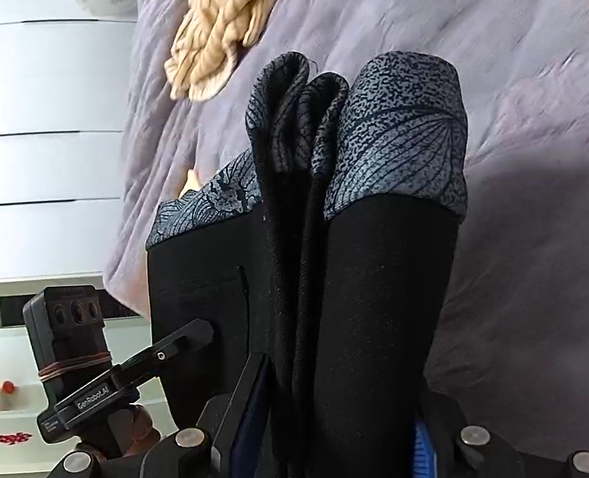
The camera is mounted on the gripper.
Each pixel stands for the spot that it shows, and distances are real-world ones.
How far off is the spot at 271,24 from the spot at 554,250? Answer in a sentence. Taking depth into account, the spot at 554,250 and the spot at 271,24 are 40.4 centimetres apart.
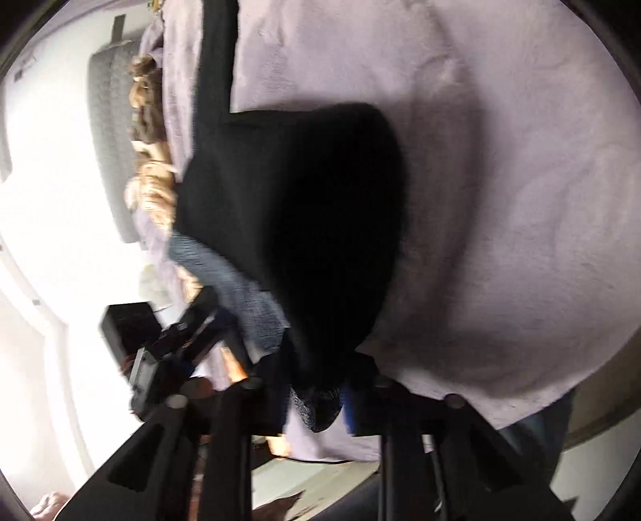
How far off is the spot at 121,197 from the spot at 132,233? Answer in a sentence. Taking depth into account, the spot at 132,233 and the spot at 121,197 are 35.1 centimetres apart.
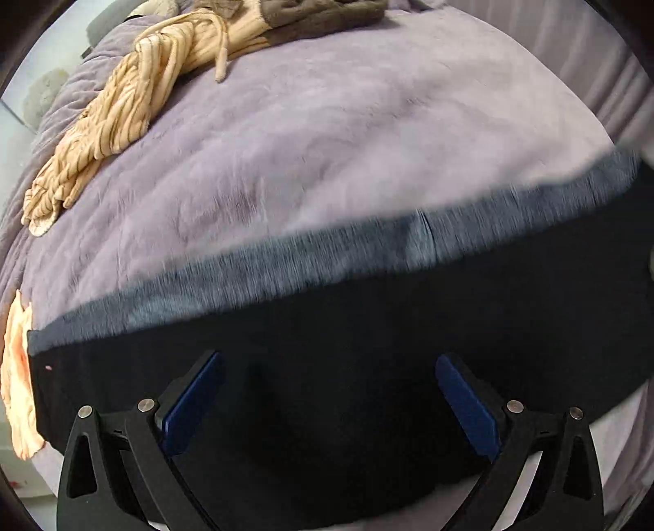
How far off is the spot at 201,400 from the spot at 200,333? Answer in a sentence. Taking depth into account, the spot at 200,333 and the spot at 201,400 are 6.9 centimetres apart.
